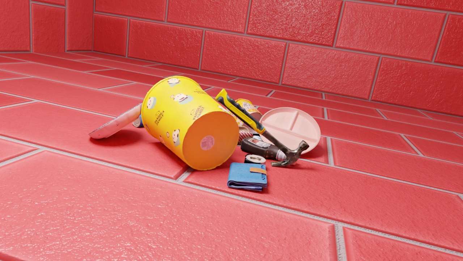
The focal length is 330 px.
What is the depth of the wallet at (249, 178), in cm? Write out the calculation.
Opposite edges: (228, 176), (267, 176)
True size ≈ 10.6 cm
Size in pixels = 267 - 228 = 39 px
Depth = focal length * true size / size in pixels = 330 * 10.6 / 39 = 89.7 cm
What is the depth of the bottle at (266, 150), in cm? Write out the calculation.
Opposite edges: (240, 143), (286, 156)
True size ≈ 16.0 cm
Size in pixels = sqrt((286 - 240)^2 + (156 - 143)^2) = 48 px
Depth = focal length * true size / size in pixels = 330 * 16.0 / 48 = 110.0 cm
